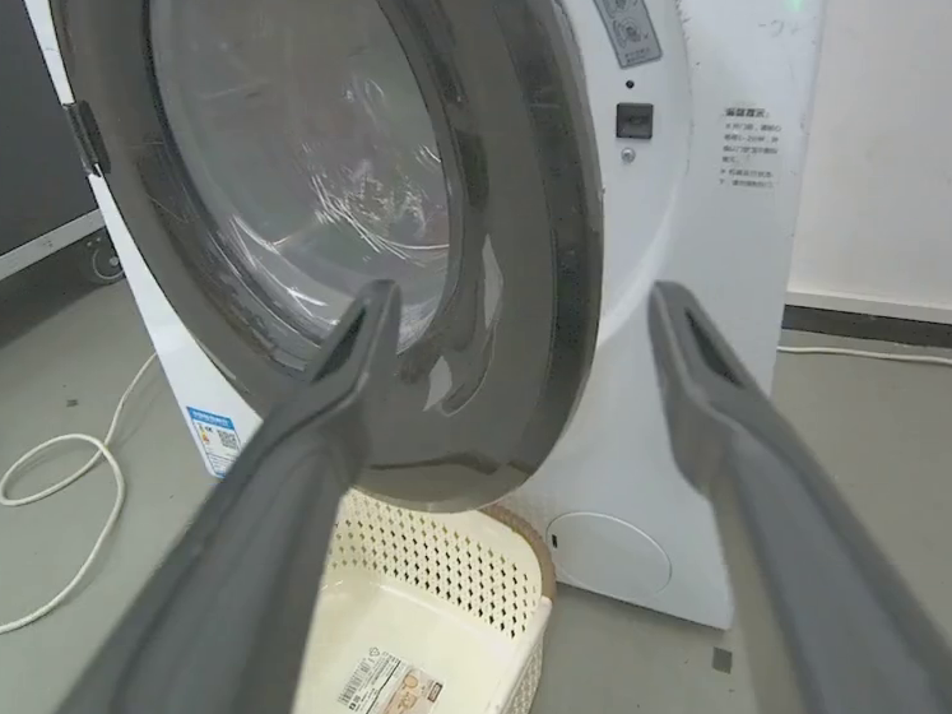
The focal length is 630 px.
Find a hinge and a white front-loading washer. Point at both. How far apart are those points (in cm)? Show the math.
Hinge: at (88, 139), depth ≈ 50.3 cm
White front-loading washer: at (440, 24), depth ≈ 25.0 cm
Gap in the image plane ≈ 31.5 cm
Depth gap = 50.3 − 25.0 = 25.3 cm
Total distance = √(gap in the image plane² + depth gap²) = √(31.5² + 25.3²) = 40.4 cm
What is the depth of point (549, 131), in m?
0.237
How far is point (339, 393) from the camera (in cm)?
8.7
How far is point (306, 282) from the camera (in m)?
0.539
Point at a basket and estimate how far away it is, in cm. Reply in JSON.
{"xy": [423, 655], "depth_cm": 57.9}
